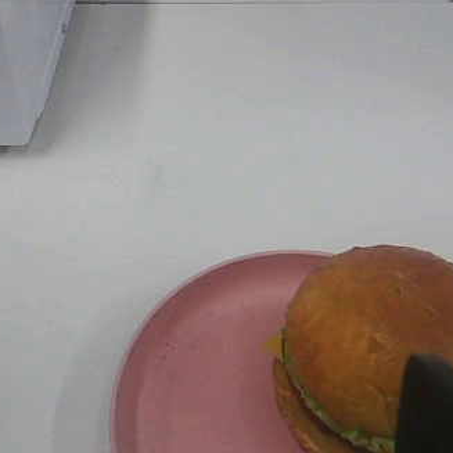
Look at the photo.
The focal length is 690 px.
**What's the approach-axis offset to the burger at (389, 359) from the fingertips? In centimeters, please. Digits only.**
15.0

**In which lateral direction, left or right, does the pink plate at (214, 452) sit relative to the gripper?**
right

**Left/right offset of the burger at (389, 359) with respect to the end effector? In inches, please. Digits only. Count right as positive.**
3.3

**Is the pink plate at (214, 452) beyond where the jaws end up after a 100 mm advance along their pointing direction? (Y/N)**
Y

